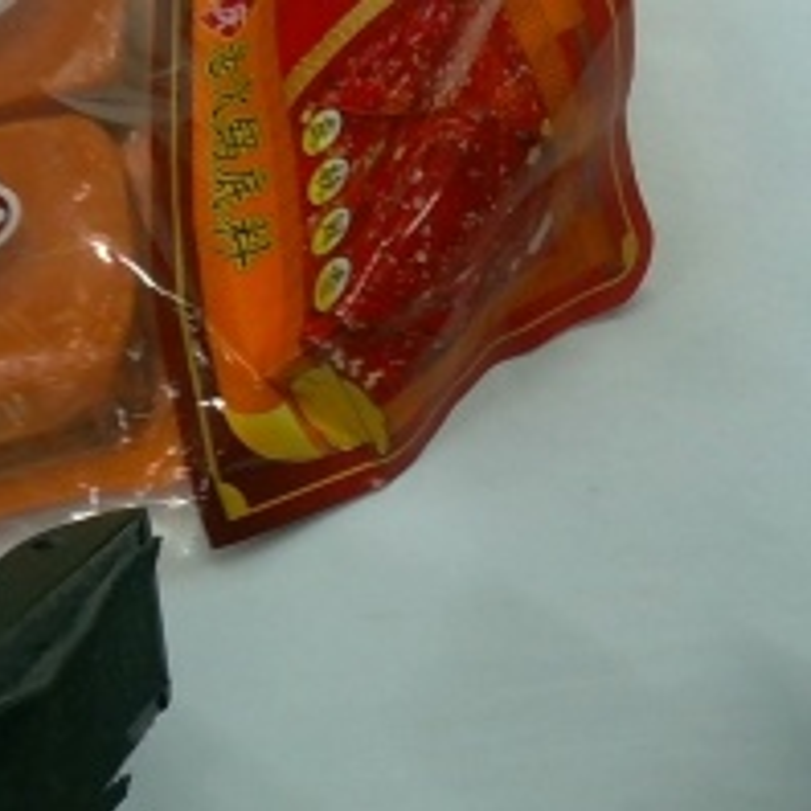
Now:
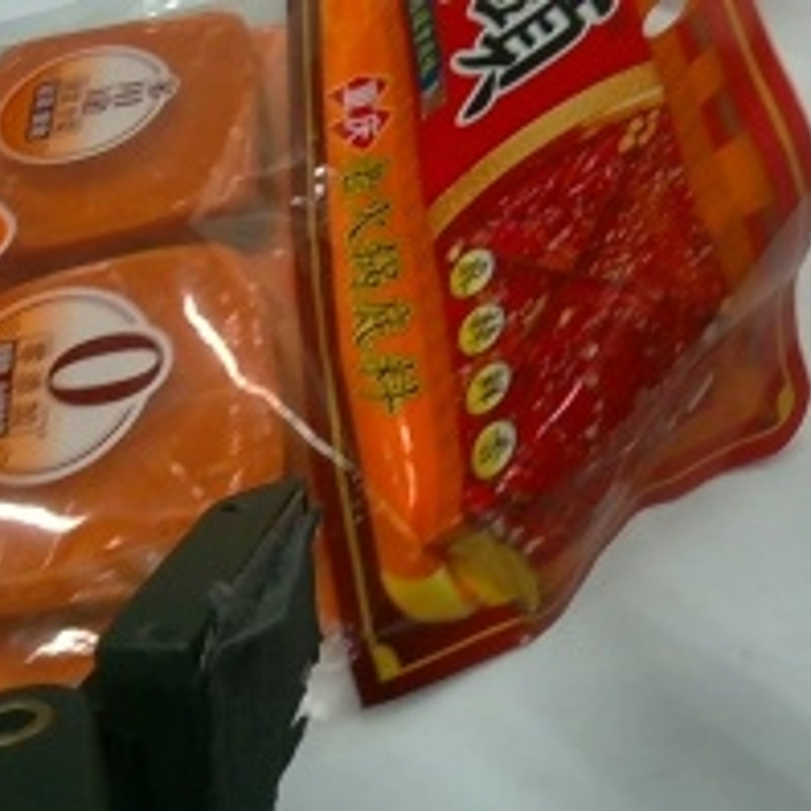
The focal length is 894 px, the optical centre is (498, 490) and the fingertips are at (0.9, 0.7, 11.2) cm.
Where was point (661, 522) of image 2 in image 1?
[518, 373]
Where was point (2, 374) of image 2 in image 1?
out of view
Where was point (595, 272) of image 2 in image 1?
[426, 106]
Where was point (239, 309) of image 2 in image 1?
[92, 172]
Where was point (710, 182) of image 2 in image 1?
[525, 3]
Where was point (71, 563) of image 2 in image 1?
out of view
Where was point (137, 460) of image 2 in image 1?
out of view
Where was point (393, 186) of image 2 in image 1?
[255, 64]
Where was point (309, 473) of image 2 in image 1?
[153, 319]
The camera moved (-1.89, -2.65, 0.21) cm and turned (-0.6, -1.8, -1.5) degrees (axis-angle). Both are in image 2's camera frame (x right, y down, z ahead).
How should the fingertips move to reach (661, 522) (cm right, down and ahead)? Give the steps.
Match in image 1: (518, 373)
Lens distortion: small
Without the rotation = (518, 373) rotated by (0.6, 1.8, 1.5) degrees = (549, 364)
Disparity in y = 364 - 522 = -158 px
Pixels from centre = 364 - 490 = -126 px
Depth = (focal length · move down - pixels from centre · move ahead) / disparity = (894 · (-2.65) - (-126) · 0.21) / (-158) = (-2369.1 - (-26.46)) / (-158) = -2342.64 / (-158) = 14.8 cm
Right of the camera = (x - centre x) · depth / focal length = (661 - 498) · 14.8 / 894 = 2.7 cm
Down from the camera = (y - centre y) · depth / focal length = (522 - 490) · 14.8 / 894 = 0.5 cm
Offset = (right, down, depth) - fingertips = (2.7, 0.5, 14.8) - (0.9, 0.7, 11.2) = (1.8, -0.2, 3.6) cm
Would closing now pinch that exact spot? no
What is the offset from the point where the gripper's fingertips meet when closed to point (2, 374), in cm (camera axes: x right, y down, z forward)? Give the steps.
Match in image 1: out of view, so can't triangulate
Estimated depth ≈ 14.3 cm
Right of the camera = (x - centre x) · depth / focal length = (2 - 498) · 14.3 / 894 = -7.9 cm
Down from the camera = (y - centre y) · depth / focal length = (374 - 490) · 14.3 / 894 = -1.9 cm
Offset = (right, down, depth) - fingertips = (-7.9, -1.9, 14.3) - (0.9, 0.7, 11.2) = (-8.8, -2.6, 3.1) cm
Would closing now pinch that exact spot? no
